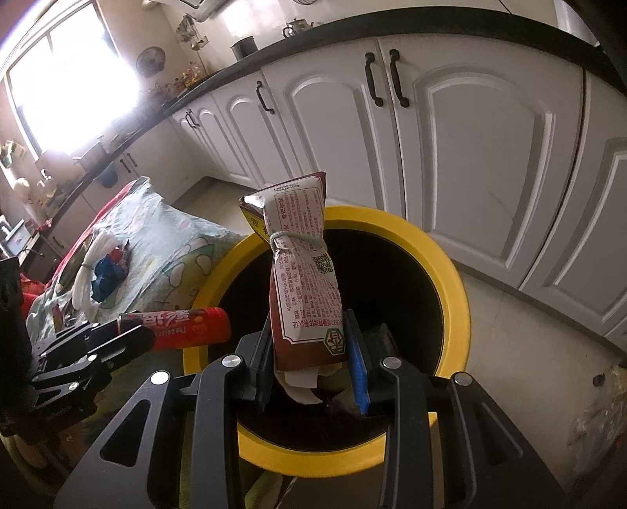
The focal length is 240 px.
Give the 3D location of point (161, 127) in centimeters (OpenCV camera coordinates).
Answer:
(-107.9, -93.3, 128.9)

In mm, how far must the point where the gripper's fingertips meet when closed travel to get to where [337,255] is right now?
182

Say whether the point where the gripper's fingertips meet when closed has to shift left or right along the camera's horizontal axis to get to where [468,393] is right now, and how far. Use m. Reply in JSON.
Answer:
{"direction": "right", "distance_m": 0.050}

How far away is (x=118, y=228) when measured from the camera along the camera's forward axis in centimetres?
39.1

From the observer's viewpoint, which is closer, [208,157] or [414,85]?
[414,85]

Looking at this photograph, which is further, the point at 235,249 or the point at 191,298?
the point at 235,249

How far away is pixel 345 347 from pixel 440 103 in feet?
1.540

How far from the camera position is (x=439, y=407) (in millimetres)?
62

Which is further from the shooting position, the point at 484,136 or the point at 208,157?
the point at 208,157

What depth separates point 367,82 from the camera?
0.390 m

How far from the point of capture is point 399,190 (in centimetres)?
59.8

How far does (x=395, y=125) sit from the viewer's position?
454 millimetres

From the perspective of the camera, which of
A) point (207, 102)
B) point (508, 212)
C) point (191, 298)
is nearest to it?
point (191, 298)

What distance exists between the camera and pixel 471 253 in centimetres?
55.5

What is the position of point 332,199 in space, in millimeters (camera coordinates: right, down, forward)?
(74, -211, 856)

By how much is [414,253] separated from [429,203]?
412mm

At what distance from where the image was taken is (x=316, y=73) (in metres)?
0.465

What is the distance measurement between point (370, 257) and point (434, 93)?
13.86 inches

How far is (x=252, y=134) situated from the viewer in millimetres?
863

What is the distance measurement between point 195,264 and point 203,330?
4.03 inches

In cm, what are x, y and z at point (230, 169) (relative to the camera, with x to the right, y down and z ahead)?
(-47.4, -51.6, 128.7)

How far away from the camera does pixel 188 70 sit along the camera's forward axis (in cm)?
129.5

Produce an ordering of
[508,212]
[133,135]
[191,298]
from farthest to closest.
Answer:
1. [133,135]
2. [508,212]
3. [191,298]

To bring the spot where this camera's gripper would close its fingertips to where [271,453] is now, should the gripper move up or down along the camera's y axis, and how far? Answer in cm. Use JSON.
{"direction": "down", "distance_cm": 11.1}

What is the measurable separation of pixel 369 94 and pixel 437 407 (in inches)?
22.02

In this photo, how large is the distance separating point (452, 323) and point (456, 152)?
0.403 m

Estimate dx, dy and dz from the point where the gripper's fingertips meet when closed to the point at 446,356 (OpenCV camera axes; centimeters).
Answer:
(9.9, 3.7, 1.8)
